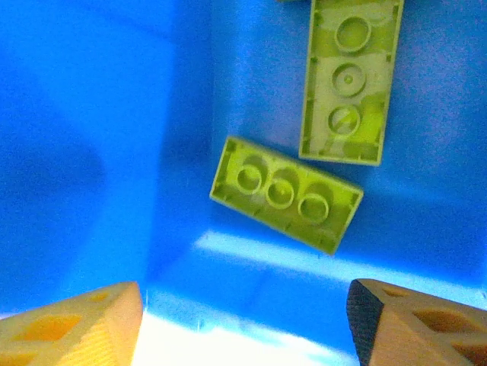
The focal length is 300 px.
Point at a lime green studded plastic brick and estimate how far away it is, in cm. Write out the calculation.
Position in the image: (307, 203)
Edge pixels: (219, 165), (348, 222)
Apparent size = √((348 − 219)² + (222 − 165)²) = 141 px
True size ≈ 6.3 cm
Depth = focal length × true size ÷ apparent size = 300 × 6.3 ÷ 141 = 13.4 cm
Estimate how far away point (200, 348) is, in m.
0.195
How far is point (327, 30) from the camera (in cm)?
11.7
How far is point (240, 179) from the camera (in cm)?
14.4
